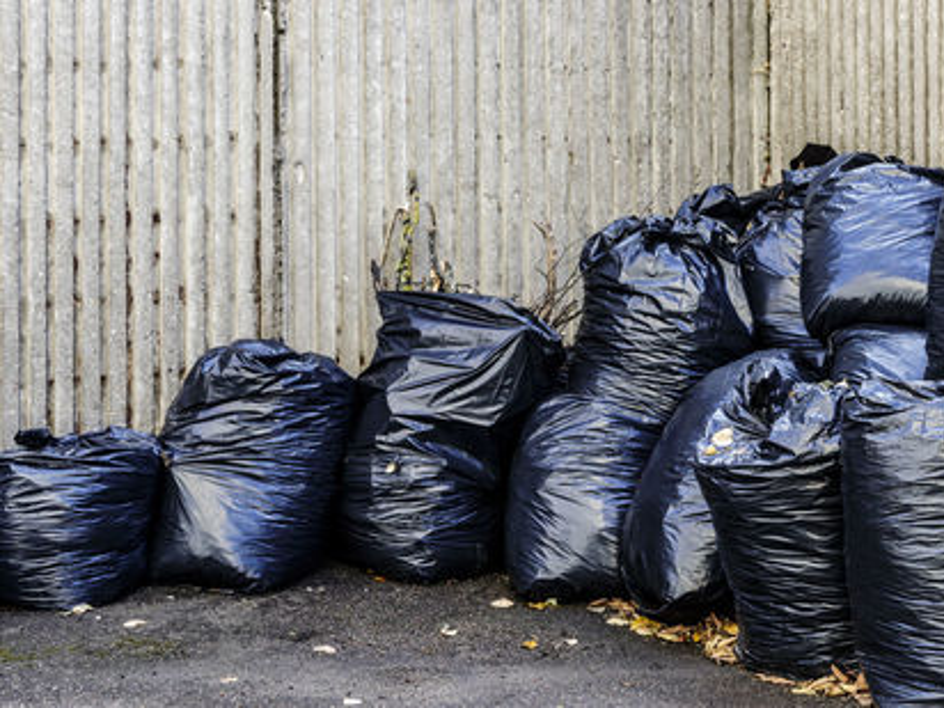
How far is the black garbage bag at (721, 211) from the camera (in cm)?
452.3
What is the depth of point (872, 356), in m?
3.28
